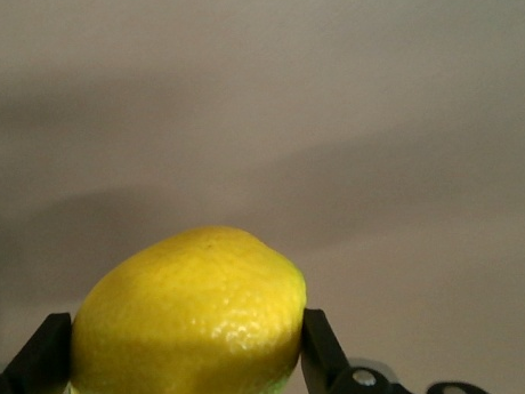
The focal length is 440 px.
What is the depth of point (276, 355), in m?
0.132
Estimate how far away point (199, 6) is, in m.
0.238
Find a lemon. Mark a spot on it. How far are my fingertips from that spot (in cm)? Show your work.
Where the fingertips would meet: pixel (187, 321), depth ~ 16.4 cm
Lemon: pixel (186, 332), depth ~ 12.6 cm
Ahead = object depth - fingertip depth = 12.6 - 16.4 = -3.8 cm
Right of the fingertips ~ 0.2 cm
Down from the fingertips ~ -1.0 cm
Total distance = sqrt(ahead**2 + right**2 + down**2) = sqrt((-3.8)**2 + 0.2**2 + (-1.0)**2) = 3.9 cm
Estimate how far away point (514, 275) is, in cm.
30.3
